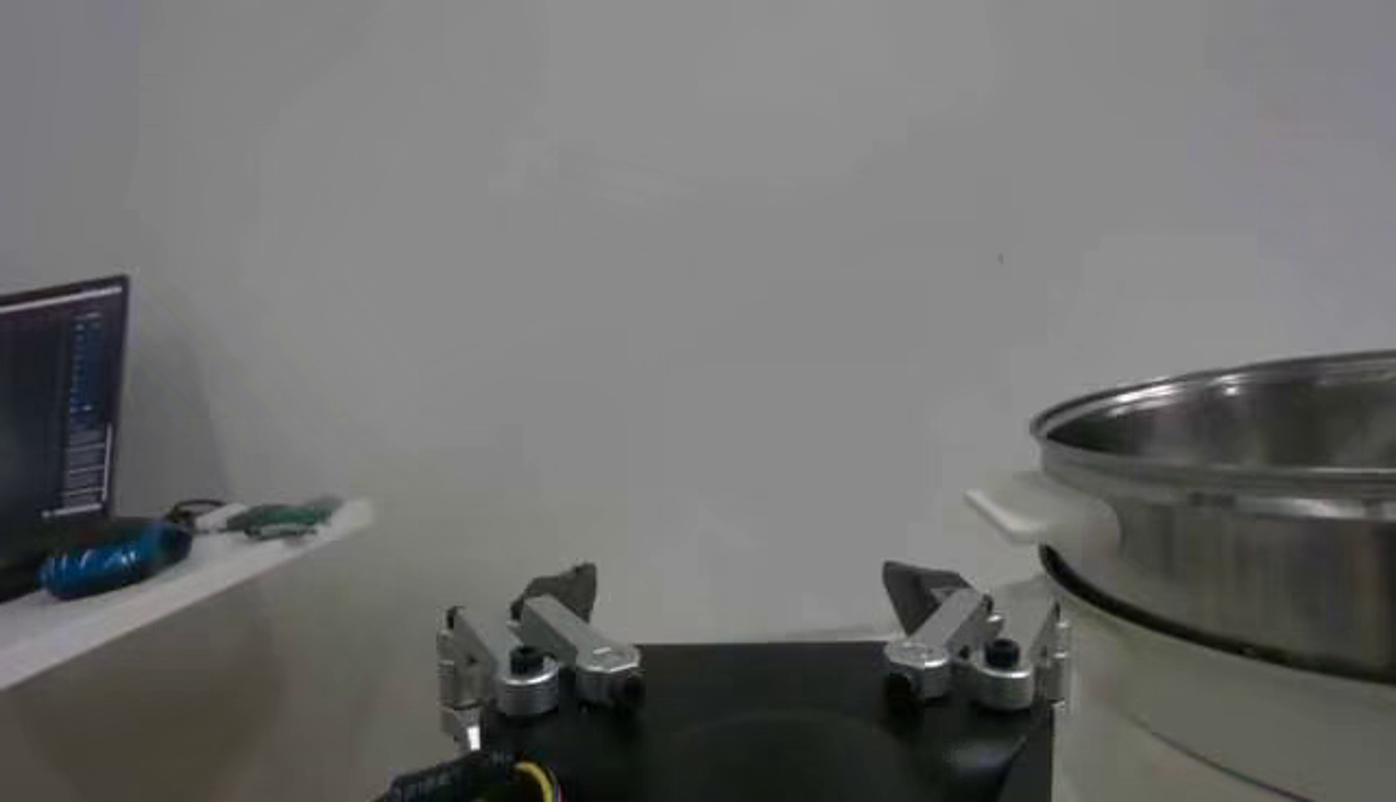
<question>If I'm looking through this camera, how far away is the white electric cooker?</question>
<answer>262 mm</answer>
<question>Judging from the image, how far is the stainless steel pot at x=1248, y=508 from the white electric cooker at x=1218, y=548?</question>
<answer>19 mm</answer>
